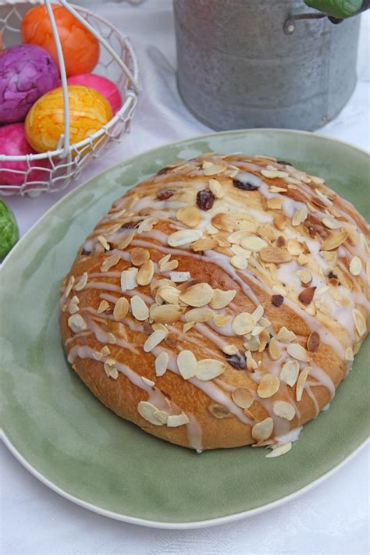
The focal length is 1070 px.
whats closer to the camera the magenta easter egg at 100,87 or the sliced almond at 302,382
The closer one is the sliced almond.
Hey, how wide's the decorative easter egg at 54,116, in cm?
About 3.7 cm across.
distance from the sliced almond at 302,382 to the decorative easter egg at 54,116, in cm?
I get 24.2 cm.
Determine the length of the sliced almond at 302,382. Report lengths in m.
close to 0.020 m
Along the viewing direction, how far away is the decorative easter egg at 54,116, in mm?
Around 695 mm.
